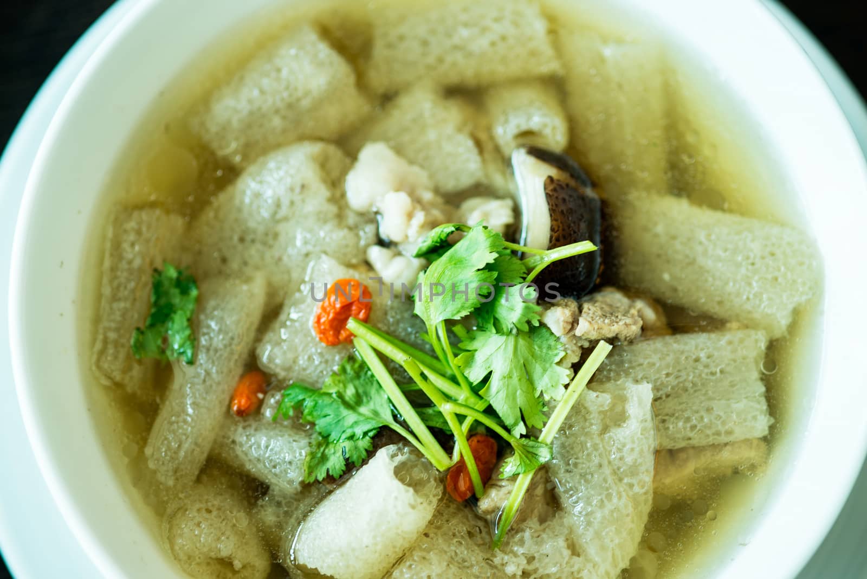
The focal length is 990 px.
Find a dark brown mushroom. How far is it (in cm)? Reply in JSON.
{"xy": [558, 216], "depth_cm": 21.0}
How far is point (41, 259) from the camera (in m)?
0.187
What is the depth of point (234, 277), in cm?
22.3
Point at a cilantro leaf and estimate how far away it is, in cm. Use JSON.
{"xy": [339, 417], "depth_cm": 19.8}
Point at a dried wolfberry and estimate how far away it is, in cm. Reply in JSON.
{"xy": [341, 311], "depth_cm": 20.7}
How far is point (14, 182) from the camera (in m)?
0.202
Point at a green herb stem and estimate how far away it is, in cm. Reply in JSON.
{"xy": [549, 437], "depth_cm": 19.1}
